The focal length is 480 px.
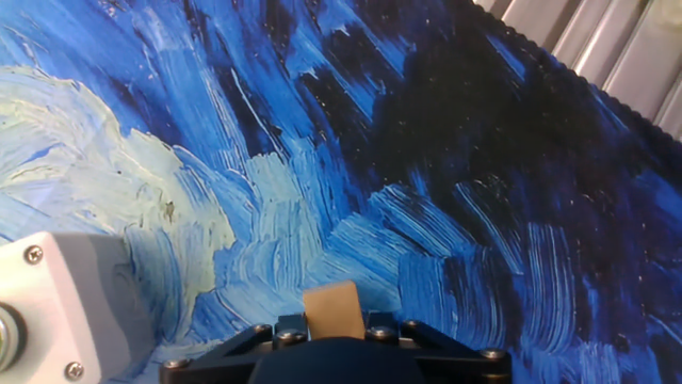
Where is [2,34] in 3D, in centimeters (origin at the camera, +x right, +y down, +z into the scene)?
(-20.4, -9.1, 28.7)

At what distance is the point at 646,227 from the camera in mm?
296

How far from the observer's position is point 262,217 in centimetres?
28.4

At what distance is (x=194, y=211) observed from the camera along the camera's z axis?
0.281 metres

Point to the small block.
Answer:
[331, 309]

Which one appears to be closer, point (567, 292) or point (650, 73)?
point (567, 292)

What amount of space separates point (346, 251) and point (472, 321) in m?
0.084

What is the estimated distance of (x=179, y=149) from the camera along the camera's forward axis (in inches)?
11.21

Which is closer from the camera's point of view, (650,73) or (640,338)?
(640,338)

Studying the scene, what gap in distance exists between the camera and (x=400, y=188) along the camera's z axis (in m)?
0.290

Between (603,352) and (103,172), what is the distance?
1.021 feet

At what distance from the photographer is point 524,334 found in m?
0.284

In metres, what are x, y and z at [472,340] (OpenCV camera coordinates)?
(0.075, 0.089, 0.282)

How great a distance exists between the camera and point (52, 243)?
0.206 m

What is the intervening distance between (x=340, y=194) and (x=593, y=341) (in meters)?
0.173

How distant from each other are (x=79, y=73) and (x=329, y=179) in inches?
6.34

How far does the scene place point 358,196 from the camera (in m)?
0.288
